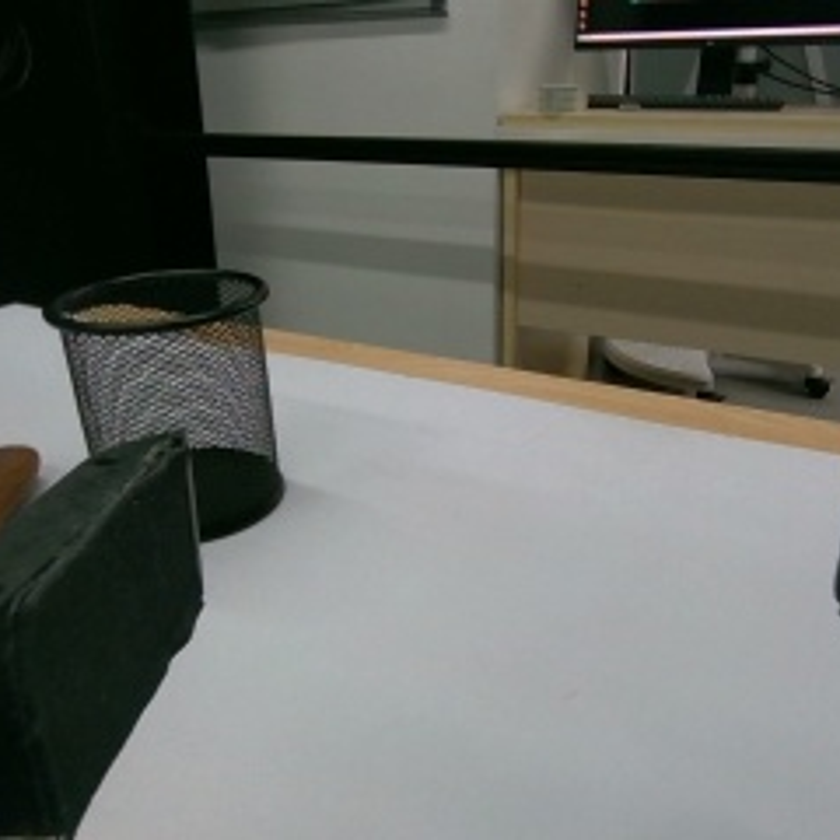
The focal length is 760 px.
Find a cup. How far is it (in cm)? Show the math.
Position in the image: (169, 386)
Edges: (78, 412), (267, 398)
Span in the image = √((267 − 78)² + (412 − 398)²) = 190 px
Real span ≈ 7.4 cm
Depth = focal length × real span / span in the image = 760 × 7.4 / 190 = 29.6 cm
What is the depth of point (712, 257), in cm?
138.1
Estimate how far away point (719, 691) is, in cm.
23.8
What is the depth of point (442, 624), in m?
0.27
